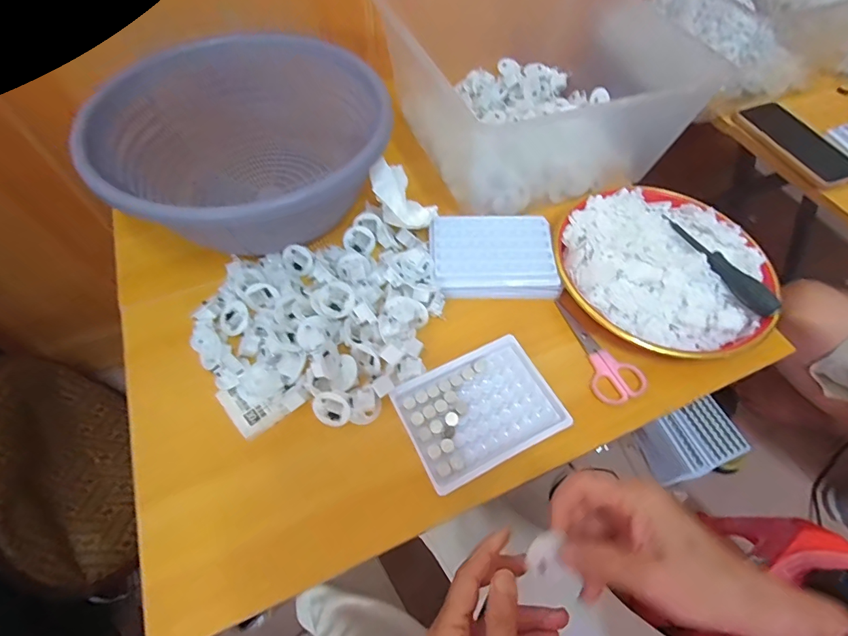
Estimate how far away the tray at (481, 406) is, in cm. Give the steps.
Edges: (413, 445), (541, 374)
Actual size ~ 12.7 cm
Apparent size = sqrt((541 - 413)**2 + (445 - 374)**2) = 146 px
Focal length ~ 420 px
Depth = focal length * actual size / apparent size = 420 * 12.7 / 146 = 36.5 cm
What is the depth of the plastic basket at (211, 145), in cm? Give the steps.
Edges: (69, 139), (390, 139)
Actual size ~ 34.0 cm
Apparent size = 390 - 69 = 321 px
Depth = focal length * actual size / apparent size = 420 * 34.0 / 321 = 44.5 cm
